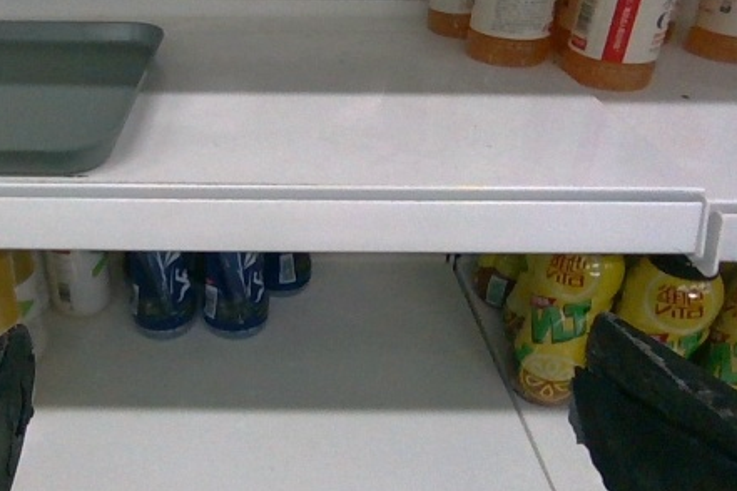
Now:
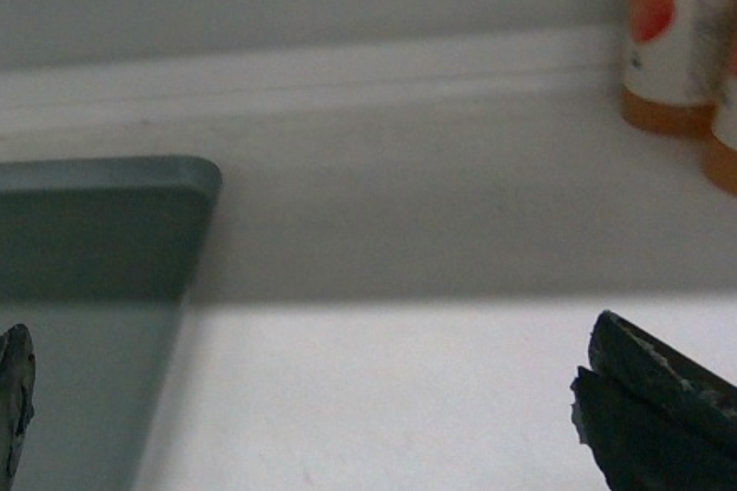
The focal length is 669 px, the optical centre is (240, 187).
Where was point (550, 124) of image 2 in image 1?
[382, 29]
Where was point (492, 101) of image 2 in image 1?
[348, 17]
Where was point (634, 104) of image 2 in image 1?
[433, 17]
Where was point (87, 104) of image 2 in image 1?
out of view
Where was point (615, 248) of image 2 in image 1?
[404, 79]
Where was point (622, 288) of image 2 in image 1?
[402, 92]
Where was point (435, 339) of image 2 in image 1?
[292, 106]
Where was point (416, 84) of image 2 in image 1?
[298, 1]
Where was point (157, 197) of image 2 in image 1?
[116, 46]
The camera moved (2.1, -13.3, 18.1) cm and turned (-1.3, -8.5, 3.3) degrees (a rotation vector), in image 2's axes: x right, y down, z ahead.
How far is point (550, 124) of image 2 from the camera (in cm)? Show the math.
Same point in image 1: (382, 29)
Lens distortion: small
Corrected for the turn = (382, 29) rotated by (1.3, 8.5, -3.3) degrees = (481, -6)
Shift in y = -6 − 124 = -130 px
Pixels from centre = -6 − 187 = -193 px
Depth = (focal length × move down − pixels from centre × move ahead) ÷ shift = (669 × (-13.3) − (-193) × 18.1) ÷ (-130) = (-8897.7 − (-3493.3)) ÷ (-130) = -5404.4 ÷ (-130) = 41.6 cm
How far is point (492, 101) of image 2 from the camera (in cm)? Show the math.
Same point in image 1: (348, 17)
Lens distortion: small
Corrected for the turn = (348, 17) rotated by (1.3, 8.5, -3.3) degrees = (443, -15)
Shift in y = -15 − 101 = -116 px
Pixels from centre = -15 − 187 = -202 px
Depth = (focal length × move down − pixels from centre × move ahead) ÷ shift = (669 × (-13.3) − (-202) × 18.1) ÷ (-116) = (-8897.7 − (-3656.2)) ÷ (-116) = -5241.5 ÷ (-116) = 45.2 cm
